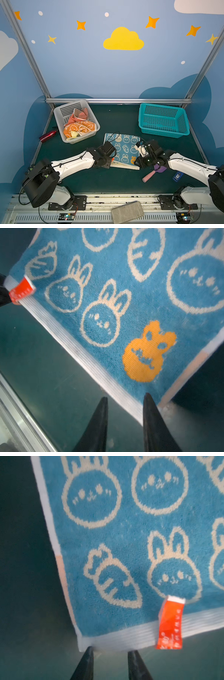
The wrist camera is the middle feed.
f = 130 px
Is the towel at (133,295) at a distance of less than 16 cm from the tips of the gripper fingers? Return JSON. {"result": true}
